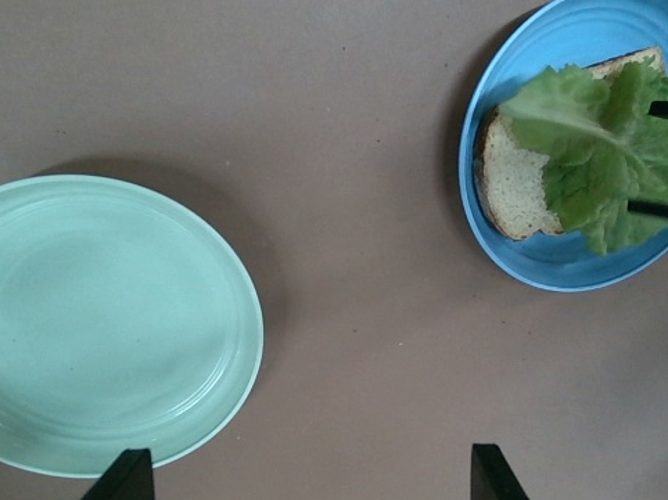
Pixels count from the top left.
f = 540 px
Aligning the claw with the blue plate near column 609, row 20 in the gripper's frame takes seventeen centimetres to the right and nineteen centimetres up.
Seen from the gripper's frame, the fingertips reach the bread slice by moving eleven centimetres to the right, ten centimetres up and nineteen centimetres forward.
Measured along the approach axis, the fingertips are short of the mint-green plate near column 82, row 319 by seventeen centimetres.
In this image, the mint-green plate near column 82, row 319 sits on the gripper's left.
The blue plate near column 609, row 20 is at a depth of thirty-three centimetres.
